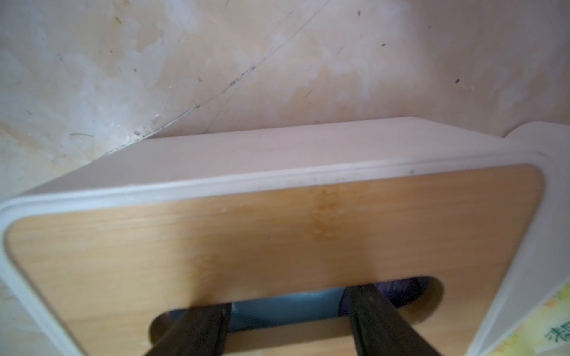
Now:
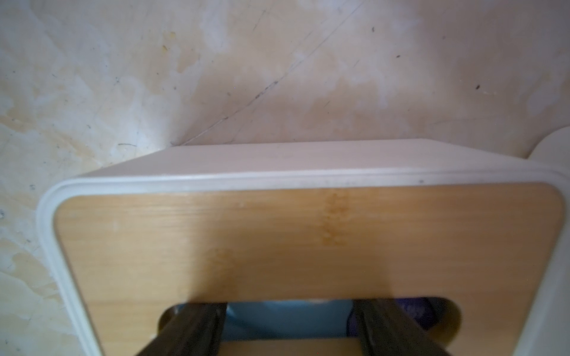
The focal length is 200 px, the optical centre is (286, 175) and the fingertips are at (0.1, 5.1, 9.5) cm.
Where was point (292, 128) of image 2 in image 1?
[272, 118]
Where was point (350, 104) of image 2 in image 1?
[333, 94]
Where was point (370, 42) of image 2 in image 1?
[356, 27]
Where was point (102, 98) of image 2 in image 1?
[43, 78]
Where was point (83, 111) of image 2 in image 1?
[19, 93]
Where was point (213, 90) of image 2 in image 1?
[182, 75]
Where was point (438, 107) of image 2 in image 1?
[419, 100]
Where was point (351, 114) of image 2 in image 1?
[333, 105]
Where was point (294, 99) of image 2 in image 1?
[274, 88]
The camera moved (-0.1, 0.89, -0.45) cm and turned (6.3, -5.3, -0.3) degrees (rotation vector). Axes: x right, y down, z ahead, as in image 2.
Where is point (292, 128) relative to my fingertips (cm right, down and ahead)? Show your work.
Same point in image 1: (272, 118)
Lens distortion: small, but non-square pixels can throw off triangulation
Depth ≈ 11.4 cm
Right of the camera ≈ 0.3 cm
Down from the camera ≈ -2.5 cm
Offset = (right, down, depth) - fingertips = (0.3, -2.5, 11.4) - (0.1, 5.1, 9.5) = (0.2, -7.6, 1.9) cm
Would the fingertips close on that exact spot? no
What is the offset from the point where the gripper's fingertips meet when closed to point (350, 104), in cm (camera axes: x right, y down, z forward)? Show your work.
Same point in image 1: (333, 94)
Lens distortion: small
With the camera's turn undone = (333, 94) rotated by (-6.3, 5.3, 0.3) degrees = (351, 117)
Parallax in y = 117 - 104 = 13 px
Pixels from centre = 117 - 175 = -58 px
Depth = (focal length · move down - pixels from centre · move ahead) / parallax = (200 · 0.89 - (-58) · (-0.45)) / 13 = (178 - 26.1) / 13 = 151.9 / 13 = 11.7 cm
Right of the camera ≈ 3.7 cm
Down from the camera ≈ -3.9 cm
Offset = (right, down, depth) - fingertips = (3.7, -3.9, 11.7) - (0.1, 5.1, 9.5) = (3.6, -9.0, 2.2) cm
Would the fingertips close on that exact spot? no
